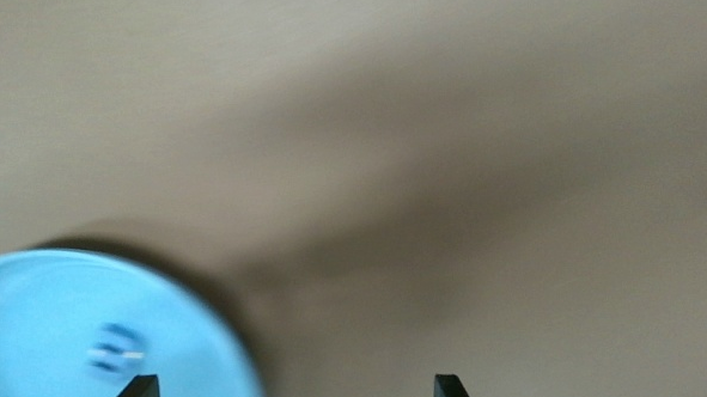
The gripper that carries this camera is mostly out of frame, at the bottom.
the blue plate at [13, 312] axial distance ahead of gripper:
4.1 inches
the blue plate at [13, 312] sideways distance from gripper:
6.8 inches left
